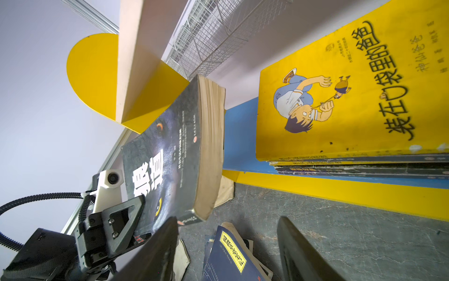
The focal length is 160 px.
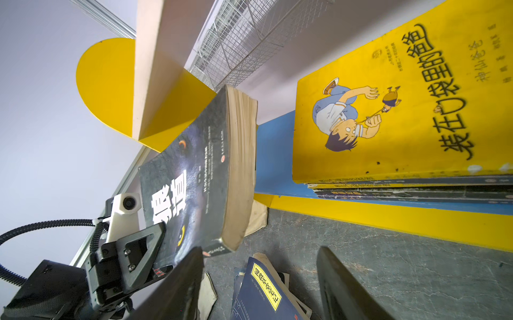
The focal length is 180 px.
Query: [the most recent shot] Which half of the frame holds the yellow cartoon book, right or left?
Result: Right
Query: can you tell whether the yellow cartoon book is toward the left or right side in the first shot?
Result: Right
